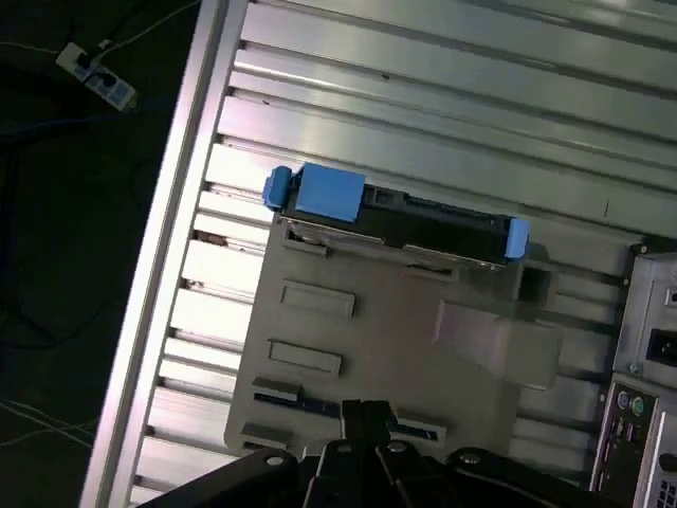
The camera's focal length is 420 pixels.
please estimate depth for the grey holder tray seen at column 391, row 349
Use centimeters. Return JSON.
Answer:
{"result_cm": 32.4}
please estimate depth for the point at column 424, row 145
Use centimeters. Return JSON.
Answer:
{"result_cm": 33.8}
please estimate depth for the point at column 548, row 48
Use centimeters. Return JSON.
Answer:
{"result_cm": 33.9}
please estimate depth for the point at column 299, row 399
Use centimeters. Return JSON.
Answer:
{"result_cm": 31.1}
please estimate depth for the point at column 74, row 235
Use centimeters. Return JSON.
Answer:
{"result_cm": 115.0}
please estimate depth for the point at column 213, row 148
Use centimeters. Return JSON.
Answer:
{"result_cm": 33.7}
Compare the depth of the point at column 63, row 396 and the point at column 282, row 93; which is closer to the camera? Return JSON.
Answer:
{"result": "point at column 282, row 93"}
